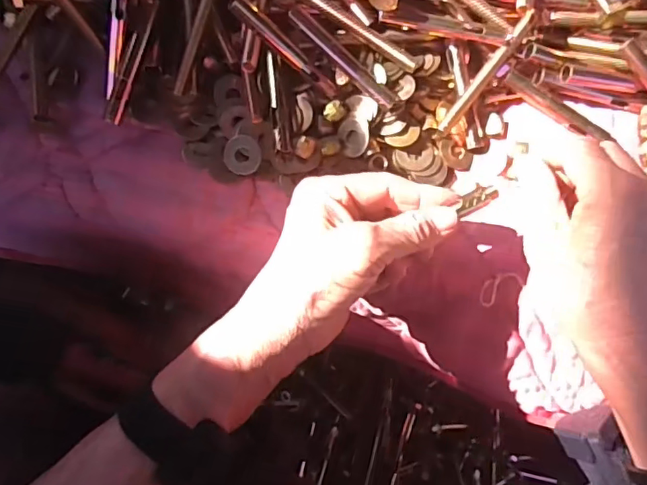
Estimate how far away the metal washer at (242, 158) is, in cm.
34.4
